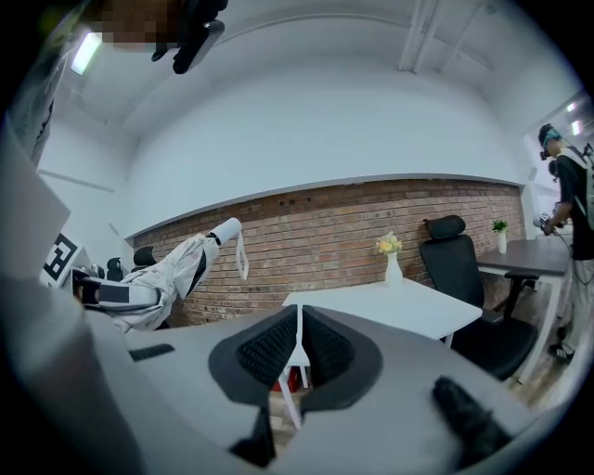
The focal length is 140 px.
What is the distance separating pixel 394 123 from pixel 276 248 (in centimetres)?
128.9

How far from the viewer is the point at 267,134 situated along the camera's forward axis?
87.6 cm

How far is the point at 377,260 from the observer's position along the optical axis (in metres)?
0.864

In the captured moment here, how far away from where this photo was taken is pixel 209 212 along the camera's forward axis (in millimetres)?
1080

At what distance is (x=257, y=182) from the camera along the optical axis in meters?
0.867

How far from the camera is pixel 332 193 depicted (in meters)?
0.933

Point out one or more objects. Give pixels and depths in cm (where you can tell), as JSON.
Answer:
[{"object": "table", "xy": [391, 305], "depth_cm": 52.3}, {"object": "black office chair", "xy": [454, 256]}, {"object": "umbrella", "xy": [167, 263]}]

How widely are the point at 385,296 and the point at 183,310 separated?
1750mm

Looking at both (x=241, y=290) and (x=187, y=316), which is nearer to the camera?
(x=241, y=290)

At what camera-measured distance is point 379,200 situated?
0.883 metres

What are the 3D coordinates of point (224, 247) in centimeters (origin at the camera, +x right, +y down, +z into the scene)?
(-59.5, 8.3, 103.6)

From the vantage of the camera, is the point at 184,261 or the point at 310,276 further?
the point at 310,276

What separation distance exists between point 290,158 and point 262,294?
96.9 cm

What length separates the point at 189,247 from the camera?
17.4cm

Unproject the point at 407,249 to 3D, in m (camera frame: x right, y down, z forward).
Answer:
(0.759, 0.086, 0.835)

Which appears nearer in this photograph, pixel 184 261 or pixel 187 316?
pixel 184 261

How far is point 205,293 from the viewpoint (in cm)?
104.8

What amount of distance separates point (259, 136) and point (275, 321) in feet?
3.800
